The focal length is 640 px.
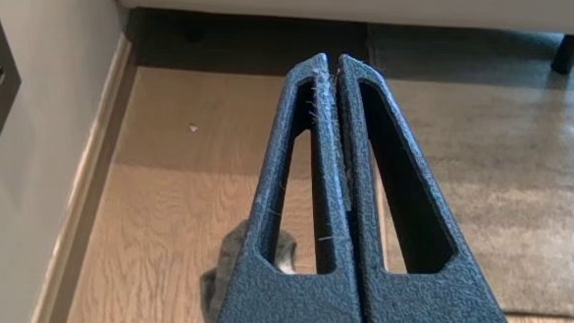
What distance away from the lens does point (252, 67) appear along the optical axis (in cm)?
109.1

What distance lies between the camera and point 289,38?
44.89 inches

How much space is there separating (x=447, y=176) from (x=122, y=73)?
525 mm

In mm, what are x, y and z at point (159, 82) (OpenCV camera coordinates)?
(-213, -131, 1059)

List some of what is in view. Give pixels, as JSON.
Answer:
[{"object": "cloth", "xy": [230, 265]}]

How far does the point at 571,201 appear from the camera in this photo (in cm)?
95.4

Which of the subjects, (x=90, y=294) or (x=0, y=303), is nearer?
(x=0, y=303)

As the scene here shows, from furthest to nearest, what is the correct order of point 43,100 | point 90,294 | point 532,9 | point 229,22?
point 229,22 → point 532,9 → point 90,294 → point 43,100

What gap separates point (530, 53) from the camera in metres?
1.142

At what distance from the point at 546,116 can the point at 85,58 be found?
0.725 metres

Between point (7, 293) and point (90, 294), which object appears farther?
point (90, 294)

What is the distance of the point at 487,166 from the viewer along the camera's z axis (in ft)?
3.232

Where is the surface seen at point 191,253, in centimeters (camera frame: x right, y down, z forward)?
(-13.0, 12.3, 87.7)

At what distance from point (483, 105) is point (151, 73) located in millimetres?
554

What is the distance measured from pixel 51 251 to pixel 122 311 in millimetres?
121

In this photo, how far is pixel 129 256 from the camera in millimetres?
867

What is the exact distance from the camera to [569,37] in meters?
1.078

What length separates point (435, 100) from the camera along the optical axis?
1061 millimetres
